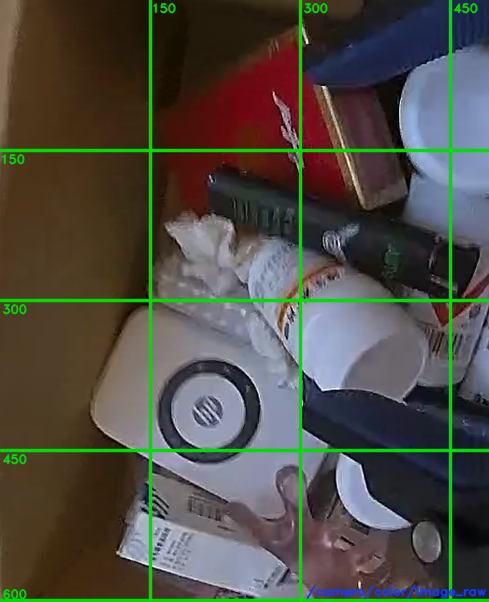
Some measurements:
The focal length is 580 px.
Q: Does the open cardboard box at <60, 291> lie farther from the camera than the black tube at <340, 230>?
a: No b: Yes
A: b
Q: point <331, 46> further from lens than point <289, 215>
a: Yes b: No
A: b
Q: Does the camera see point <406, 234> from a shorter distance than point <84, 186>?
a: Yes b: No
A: a
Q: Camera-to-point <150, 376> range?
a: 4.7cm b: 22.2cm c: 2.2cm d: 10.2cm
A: b
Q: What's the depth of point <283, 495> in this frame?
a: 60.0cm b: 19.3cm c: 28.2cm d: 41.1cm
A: b
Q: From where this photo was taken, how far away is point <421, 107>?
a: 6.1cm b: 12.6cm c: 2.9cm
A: b
